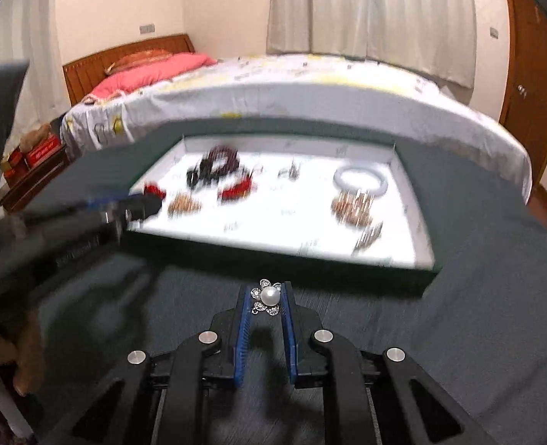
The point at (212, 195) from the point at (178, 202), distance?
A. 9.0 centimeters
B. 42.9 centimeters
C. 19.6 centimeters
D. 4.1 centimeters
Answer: D
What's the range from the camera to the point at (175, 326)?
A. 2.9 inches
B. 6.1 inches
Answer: B
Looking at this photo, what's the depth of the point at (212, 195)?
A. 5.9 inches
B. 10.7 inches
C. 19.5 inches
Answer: B
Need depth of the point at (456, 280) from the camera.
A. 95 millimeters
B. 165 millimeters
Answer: B
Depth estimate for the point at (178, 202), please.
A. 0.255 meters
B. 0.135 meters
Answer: A
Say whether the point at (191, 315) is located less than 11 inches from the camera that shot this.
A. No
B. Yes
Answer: B
